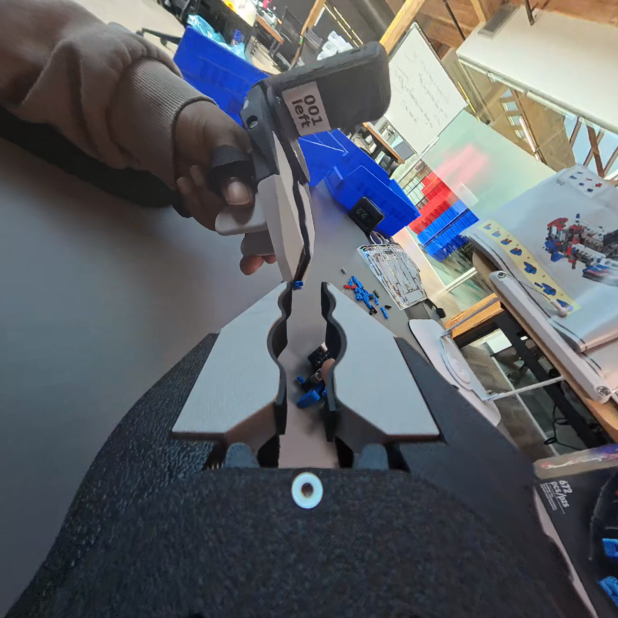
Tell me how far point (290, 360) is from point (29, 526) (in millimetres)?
184

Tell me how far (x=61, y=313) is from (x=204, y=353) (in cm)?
14.3

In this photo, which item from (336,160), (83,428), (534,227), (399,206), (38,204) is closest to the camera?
(83,428)

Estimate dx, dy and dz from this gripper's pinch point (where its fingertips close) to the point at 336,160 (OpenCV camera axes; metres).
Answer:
(0.061, -0.315, 0.422)

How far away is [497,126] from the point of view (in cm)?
425.2

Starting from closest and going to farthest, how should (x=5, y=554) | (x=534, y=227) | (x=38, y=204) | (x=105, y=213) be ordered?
(x=5, y=554)
(x=38, y=204)
(x=105, y=213)
(x=534, y=227)

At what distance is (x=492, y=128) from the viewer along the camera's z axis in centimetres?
411.7

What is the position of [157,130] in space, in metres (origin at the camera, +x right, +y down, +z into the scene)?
(-0.111, -0.131, 0.190)

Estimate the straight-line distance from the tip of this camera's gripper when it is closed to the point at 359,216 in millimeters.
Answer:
563

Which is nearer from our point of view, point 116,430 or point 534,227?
point 116,430

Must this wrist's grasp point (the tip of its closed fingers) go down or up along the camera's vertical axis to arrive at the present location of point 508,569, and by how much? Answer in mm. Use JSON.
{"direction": "down", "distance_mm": 55}

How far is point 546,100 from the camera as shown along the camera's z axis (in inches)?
138.91

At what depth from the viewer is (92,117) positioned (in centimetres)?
18.9

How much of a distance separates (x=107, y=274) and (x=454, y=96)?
138.83 inches

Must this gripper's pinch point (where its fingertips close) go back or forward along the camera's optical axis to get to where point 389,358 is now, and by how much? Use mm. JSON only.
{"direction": "back", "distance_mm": 67}

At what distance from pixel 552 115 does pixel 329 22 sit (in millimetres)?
4140

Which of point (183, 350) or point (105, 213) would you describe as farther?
point (105, 213)

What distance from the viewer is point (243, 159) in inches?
6.52

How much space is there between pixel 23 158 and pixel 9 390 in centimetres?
19.6

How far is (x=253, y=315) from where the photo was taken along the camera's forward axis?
10.5 cm

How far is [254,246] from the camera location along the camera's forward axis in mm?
202

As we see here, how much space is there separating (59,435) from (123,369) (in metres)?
0.04

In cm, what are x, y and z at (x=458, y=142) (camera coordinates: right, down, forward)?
(258.6, -288.0, 447.5)

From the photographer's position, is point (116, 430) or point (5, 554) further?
point (5, 554)

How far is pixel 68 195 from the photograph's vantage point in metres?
0.21

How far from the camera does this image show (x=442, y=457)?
0.192 ft

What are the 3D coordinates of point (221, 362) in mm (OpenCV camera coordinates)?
(-28, 17, 83)
